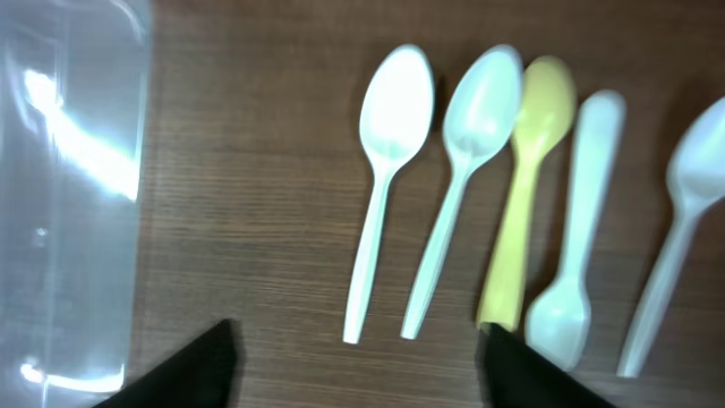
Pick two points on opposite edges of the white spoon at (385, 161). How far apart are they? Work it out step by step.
Actual span ≈ 16.9 cm
Opposite edges: (344, 340), (412, 45)
Span in pixels = √((412 - 344)² + (340 - 45)²) = 303 px
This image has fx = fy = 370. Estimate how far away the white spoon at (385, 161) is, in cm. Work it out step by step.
Distance from the camera = focal length · actual span / span in pixels = 370 · 16.9 / 303 = 20.6 cm
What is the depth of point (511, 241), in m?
0.21
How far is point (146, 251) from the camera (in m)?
0.21
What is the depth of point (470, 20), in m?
0.20
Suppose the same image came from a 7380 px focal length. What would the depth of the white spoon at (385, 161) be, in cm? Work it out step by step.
Distance from the camera = focal length · actual span / span in pixels = 7380 · 16.9 / 303 = 411.6 cm
